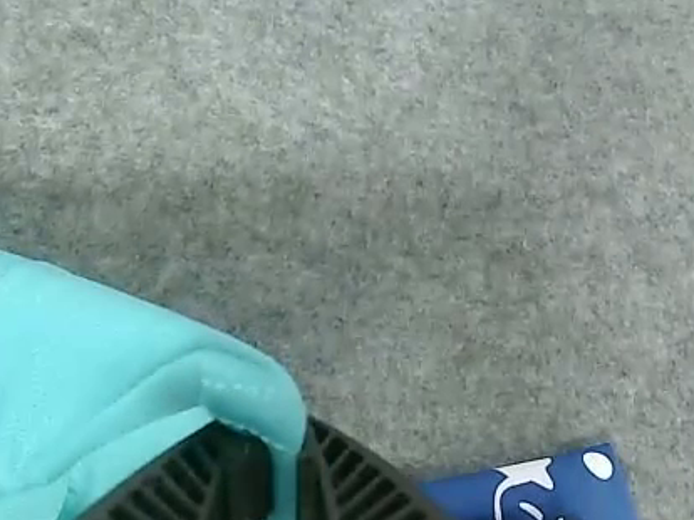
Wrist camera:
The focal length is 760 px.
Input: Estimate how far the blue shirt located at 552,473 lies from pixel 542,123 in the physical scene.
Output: 13.4 centimetres.
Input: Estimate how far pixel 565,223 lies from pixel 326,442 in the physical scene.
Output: 20.4 centimetres.
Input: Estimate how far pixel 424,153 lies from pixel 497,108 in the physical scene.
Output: 3.5 centimetres.
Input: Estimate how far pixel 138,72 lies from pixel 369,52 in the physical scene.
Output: 8.8 centimetres.
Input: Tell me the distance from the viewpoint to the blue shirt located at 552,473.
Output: 26.9 centimetres.
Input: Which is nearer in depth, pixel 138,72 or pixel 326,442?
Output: Pixel 326,442.
